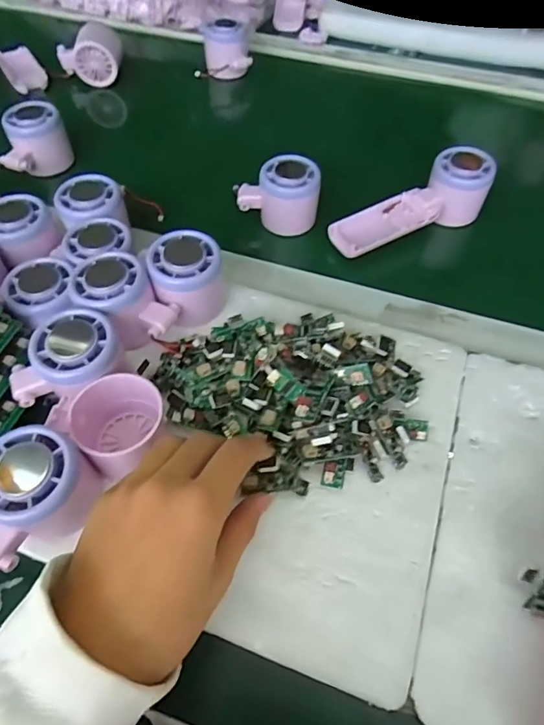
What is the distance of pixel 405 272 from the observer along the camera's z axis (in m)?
0.496

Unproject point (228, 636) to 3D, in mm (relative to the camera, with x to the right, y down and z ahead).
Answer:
(-24, 153, 267)

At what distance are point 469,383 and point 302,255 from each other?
216 millimetres

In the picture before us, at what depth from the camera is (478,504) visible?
1.023 feet

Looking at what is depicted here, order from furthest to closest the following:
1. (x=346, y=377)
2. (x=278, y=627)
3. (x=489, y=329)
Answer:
(x=489, y=329) > (x=346, y=377) > (x=278, y=627)

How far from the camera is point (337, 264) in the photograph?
478mm

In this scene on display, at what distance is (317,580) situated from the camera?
0.287 m

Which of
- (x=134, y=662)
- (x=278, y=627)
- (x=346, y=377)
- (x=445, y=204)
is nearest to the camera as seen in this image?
(x=134, y=662)

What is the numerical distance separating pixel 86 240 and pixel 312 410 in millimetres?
227

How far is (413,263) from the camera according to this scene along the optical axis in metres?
0.491

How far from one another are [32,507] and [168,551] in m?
0.091

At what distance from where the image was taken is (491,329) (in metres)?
0.399

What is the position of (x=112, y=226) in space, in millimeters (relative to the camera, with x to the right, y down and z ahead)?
(-131, -112, 392)

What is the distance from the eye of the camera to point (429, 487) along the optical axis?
1.048 ft

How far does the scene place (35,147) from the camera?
0.486 m

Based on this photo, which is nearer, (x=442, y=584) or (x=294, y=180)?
(x=442, y=584)

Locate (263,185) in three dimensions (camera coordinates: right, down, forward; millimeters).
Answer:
(-7, -162, 436)

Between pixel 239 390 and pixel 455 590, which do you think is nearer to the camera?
pixel 455 590

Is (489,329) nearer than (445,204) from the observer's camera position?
Yes

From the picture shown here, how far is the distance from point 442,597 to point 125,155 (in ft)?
2.199

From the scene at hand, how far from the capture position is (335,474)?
1.012 ft

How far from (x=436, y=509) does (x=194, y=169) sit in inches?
22.62

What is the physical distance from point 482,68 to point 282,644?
2.395 ft
